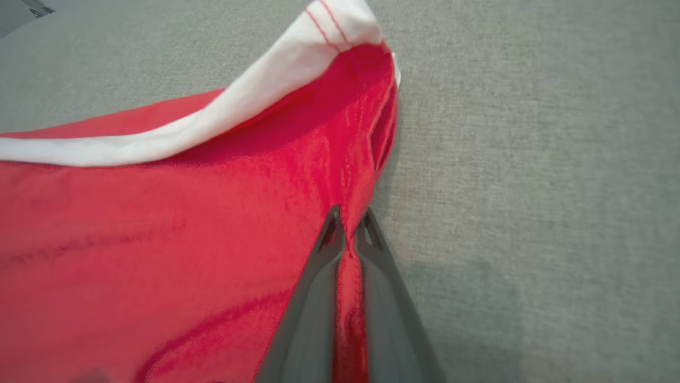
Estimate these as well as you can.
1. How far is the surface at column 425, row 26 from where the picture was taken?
139 mm
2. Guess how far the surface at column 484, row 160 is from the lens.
107 mm
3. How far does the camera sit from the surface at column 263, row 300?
101 mm
